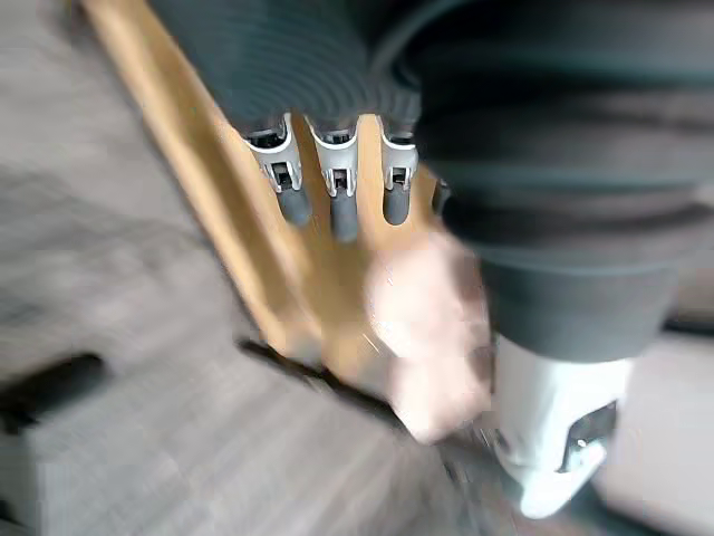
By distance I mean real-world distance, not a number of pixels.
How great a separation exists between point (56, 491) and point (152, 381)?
18.6cm

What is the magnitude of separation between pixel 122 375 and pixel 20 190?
11.77 inches

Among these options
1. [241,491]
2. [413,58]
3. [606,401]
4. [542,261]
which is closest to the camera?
[413,58]

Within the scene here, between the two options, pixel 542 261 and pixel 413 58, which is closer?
pixel 413 58

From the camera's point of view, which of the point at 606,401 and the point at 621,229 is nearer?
the point at 621,229

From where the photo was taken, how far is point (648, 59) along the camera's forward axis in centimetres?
5.0

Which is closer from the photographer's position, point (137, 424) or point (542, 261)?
point (542, 261)

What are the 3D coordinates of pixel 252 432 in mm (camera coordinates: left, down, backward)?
(246, 332, -726)

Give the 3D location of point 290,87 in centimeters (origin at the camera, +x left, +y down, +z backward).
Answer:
(1.5, -3.6, -6.5)

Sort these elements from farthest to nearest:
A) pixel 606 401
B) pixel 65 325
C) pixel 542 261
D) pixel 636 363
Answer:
pixel 65 325 → pixel 636 363 → pixel 606 401 → pixel 542 261

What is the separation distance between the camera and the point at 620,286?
0.298 feet

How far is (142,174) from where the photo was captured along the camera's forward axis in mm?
548

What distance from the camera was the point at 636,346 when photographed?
0.110 m

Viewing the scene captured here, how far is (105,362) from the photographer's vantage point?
1.726 ft

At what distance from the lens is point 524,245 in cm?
8.1

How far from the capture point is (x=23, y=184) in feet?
1.469

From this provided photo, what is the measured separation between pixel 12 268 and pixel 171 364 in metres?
0.258

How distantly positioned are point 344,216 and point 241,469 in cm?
72.1

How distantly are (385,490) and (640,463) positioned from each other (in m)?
1.025

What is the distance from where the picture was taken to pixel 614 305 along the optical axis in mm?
96

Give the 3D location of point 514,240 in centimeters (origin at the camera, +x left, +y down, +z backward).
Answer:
(-3.5, -0.9, -8.1)

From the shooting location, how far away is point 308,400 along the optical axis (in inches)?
32.84

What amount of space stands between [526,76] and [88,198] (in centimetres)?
63.0
